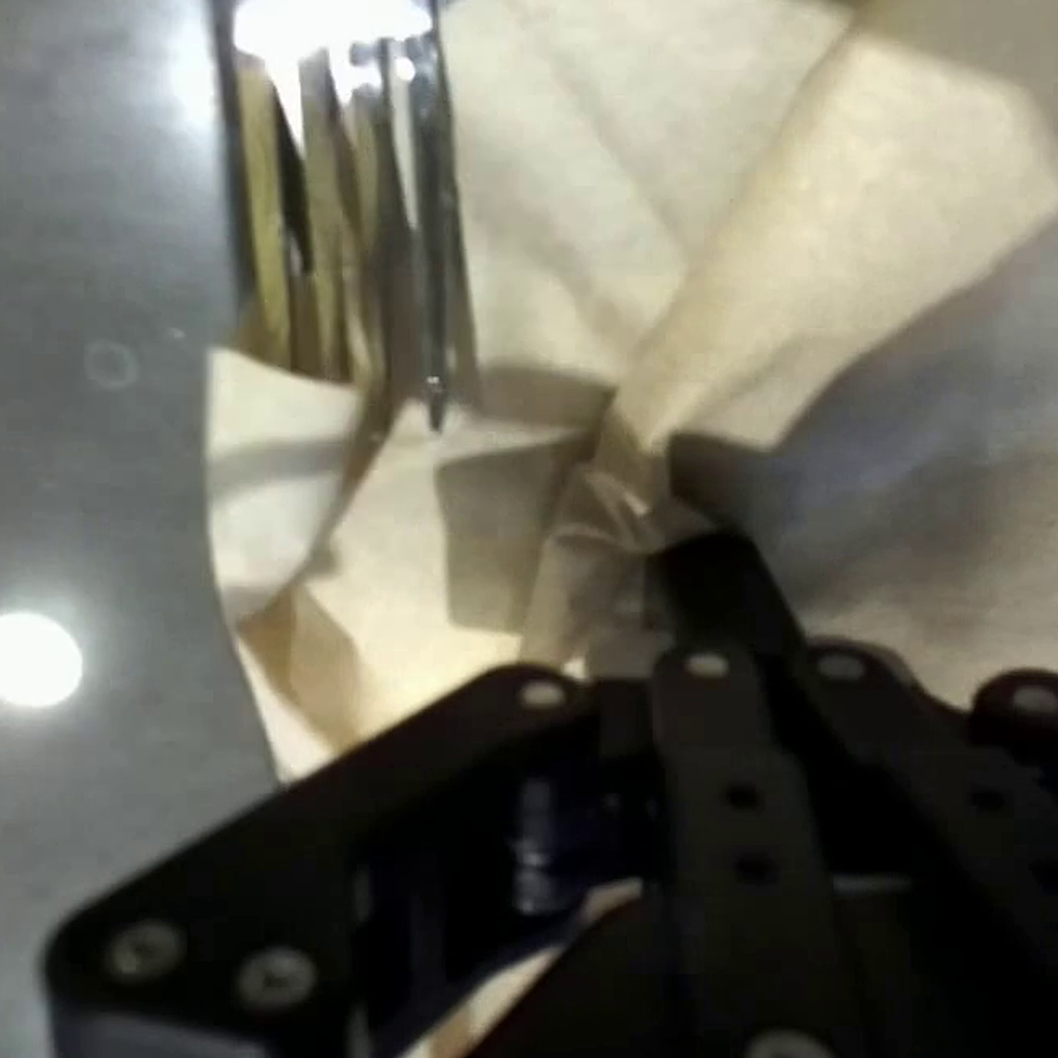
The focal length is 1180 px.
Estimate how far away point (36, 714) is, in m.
0.189
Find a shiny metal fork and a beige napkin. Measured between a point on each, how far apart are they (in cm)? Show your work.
Shiny metal fork: at (336, 78), depth ≈ 14.6 cm
Beige napkin: at (853, 138), depth ≈ 14.4 cm
Offset across the image ≈ 6.4 cm
Depth offset = 14.6 − 14.4 = 0.2 cm
Distance = √(offset across the image² + depth offset²) = √(6.4² + 0.2²) = 6.4 cm
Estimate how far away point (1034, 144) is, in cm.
14.4
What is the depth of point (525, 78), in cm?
14.5
